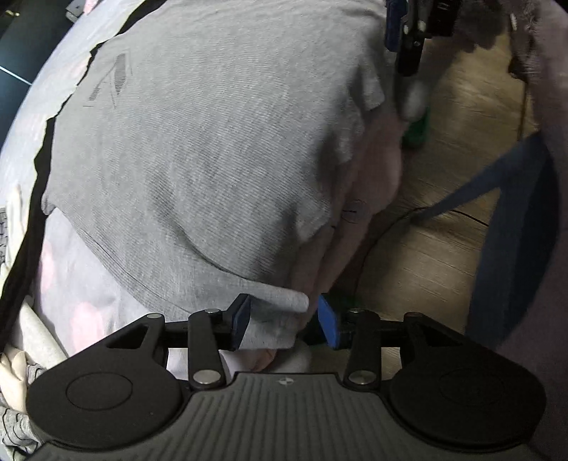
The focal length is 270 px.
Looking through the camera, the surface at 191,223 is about 7 in away.
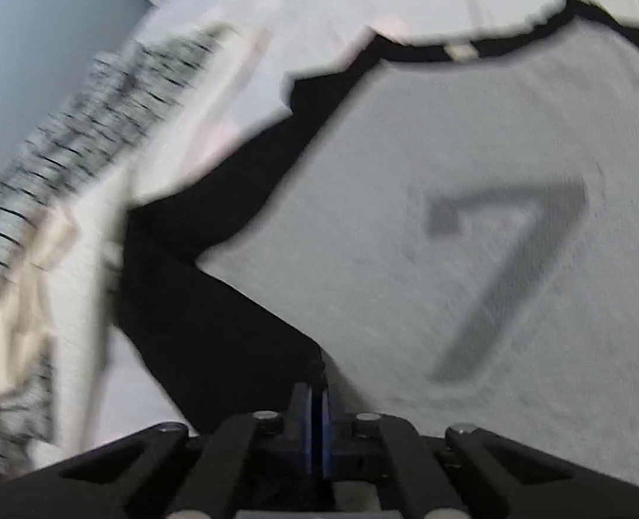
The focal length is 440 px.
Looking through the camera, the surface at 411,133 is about 11 in away.
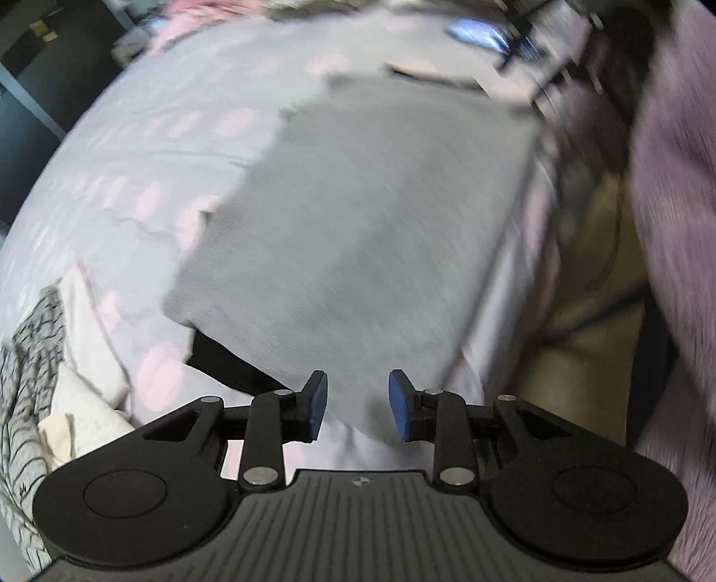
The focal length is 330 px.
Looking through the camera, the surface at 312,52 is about 18 in away.
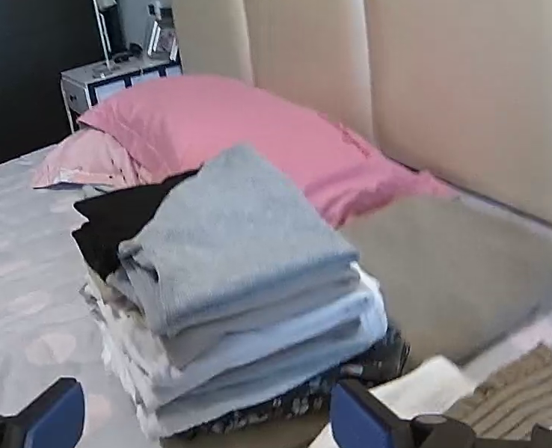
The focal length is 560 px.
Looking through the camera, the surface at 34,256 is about 37 in away.
